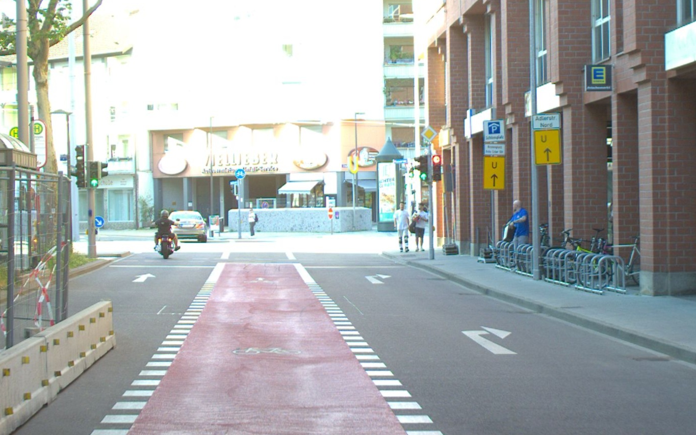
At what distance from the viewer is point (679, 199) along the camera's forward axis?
96.9 feet

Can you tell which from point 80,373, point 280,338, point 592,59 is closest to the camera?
point 80,373

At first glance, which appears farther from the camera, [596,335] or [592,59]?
[592,59]

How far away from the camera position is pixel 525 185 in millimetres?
48271

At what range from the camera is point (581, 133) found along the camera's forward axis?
122 feet

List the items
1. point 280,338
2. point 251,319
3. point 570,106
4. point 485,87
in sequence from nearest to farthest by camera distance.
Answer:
1. point 280,338
2. point 251,319
3. point 570,106
4. point 485,87

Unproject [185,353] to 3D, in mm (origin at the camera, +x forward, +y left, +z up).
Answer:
(19253, 1798, -1487)

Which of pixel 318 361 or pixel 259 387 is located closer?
pixel 259 387

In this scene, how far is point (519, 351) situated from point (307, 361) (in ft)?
8.91

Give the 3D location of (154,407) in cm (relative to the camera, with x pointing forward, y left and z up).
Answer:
(1417, 158, -153)

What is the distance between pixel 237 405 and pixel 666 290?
16.6 meters

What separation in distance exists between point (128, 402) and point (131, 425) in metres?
1.71

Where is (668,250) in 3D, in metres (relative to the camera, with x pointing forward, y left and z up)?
(29.76, -5.44, -0.56)

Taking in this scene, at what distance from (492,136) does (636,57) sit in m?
20.9

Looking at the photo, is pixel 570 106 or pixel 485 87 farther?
pixel 485 87

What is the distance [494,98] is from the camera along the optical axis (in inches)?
2128

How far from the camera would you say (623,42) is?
35.9 meters

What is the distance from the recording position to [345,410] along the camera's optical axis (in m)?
14.0

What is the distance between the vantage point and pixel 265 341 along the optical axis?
69.2 ft

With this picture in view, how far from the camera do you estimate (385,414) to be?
44.8 feet

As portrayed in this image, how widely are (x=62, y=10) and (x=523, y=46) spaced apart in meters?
14.0

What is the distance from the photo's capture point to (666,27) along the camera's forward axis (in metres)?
29.5

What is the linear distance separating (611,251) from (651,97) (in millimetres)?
3298
